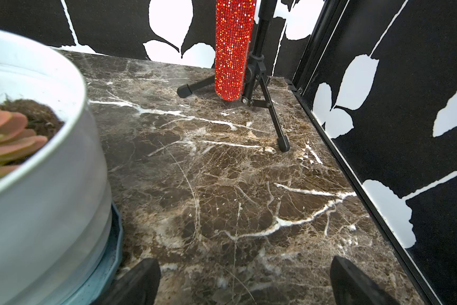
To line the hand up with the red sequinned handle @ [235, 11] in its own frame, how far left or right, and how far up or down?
Shift 0.008 meters left and 0.131 meters up.
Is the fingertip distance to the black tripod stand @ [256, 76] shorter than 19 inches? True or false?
True.
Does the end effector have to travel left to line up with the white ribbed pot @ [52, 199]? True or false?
True.
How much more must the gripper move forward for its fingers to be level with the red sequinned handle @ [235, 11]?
About 0.142 meters along the axis.
